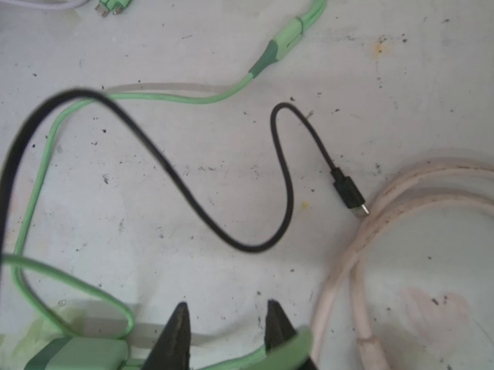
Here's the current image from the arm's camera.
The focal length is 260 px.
- L/R of the plug at pixel (344, 185) w.r.t. gripper: right
- Cam-frame TCP up/down to face the plug at pixel (344, 185): up
- fingertips to the plug at pixel (344, 185) along approach axis: 0.066m
